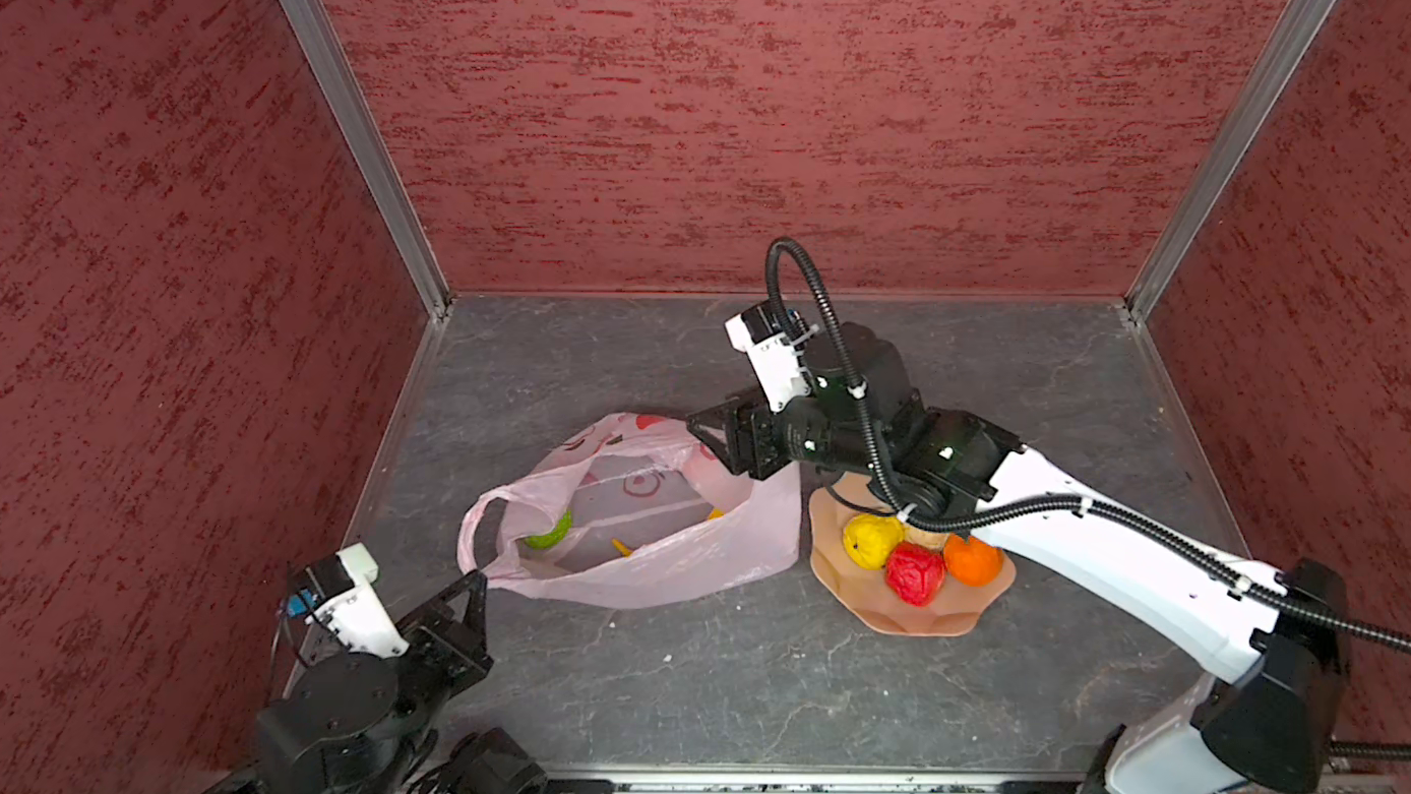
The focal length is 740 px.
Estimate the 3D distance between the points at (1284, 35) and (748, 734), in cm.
104.9
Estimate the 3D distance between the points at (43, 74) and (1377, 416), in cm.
129.0
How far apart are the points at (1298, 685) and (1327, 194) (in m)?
0.717
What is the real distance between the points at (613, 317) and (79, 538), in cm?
72.3
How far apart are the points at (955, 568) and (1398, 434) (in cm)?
48.1
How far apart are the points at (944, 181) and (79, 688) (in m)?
1.109
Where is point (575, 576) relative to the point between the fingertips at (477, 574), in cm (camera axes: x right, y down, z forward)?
6.7, 2.3, 7.5
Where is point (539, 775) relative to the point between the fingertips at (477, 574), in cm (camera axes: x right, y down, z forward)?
4.5, 19.1, 3.0
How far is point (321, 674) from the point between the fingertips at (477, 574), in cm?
20.0
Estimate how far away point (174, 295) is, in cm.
70.7
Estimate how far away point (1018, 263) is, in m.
1.212
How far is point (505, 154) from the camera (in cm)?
105.7
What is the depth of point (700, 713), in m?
0.823
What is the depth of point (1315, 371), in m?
0.890
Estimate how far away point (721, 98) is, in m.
0.981
